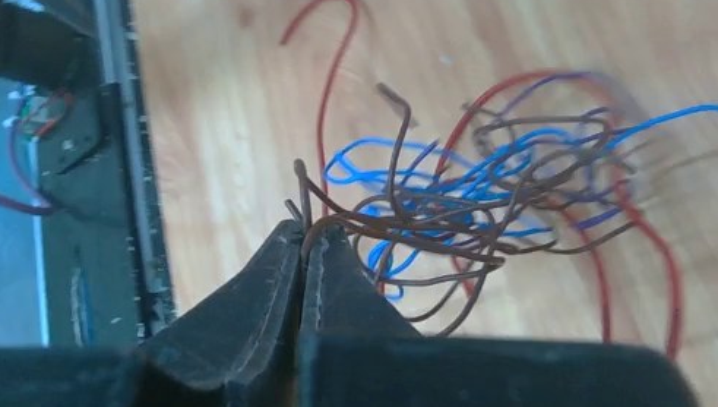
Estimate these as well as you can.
| depth at the spot at pixel [478, 193] | 12 inches |
| depth at the spot at pixel [239, 248] | 15 inches |
| depth at the spot at pixel [173, 236] | 17 inches |
| depth at the spot at pixel [679, 31] | 10 inches |
| depth at the spot at pixel [693, 21] | 10 inches |
| depth at the spot at pixel [95, 217] | 19 inches |
